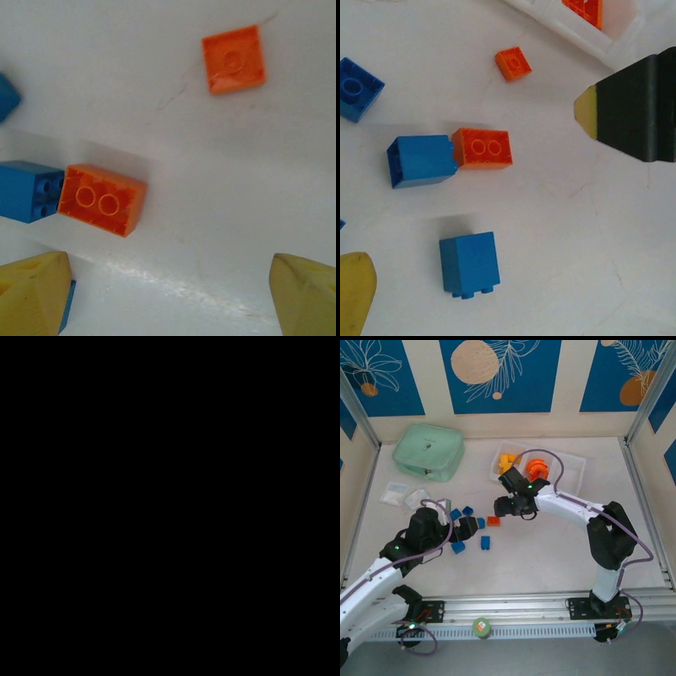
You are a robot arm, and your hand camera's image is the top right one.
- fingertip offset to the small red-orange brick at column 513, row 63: 1.2 centimetres to the left, 1.6 centimetres up, 27.2 centimetres forward
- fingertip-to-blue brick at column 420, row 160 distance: 14.6 centimetres
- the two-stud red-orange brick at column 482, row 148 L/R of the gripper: Left
